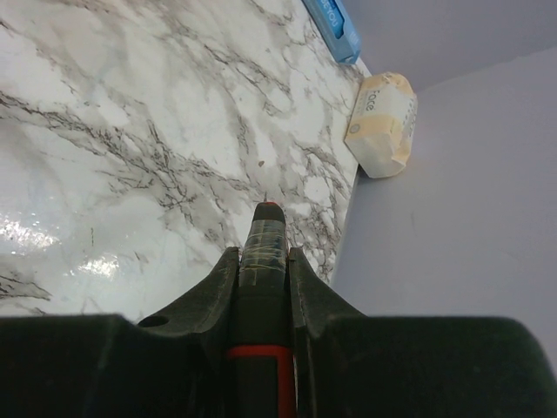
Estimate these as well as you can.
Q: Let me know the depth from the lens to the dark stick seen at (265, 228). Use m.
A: 0.15 m
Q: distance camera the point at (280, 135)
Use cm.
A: 41 cm
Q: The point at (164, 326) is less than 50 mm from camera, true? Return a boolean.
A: False
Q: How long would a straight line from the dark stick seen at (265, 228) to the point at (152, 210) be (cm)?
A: 17 cm
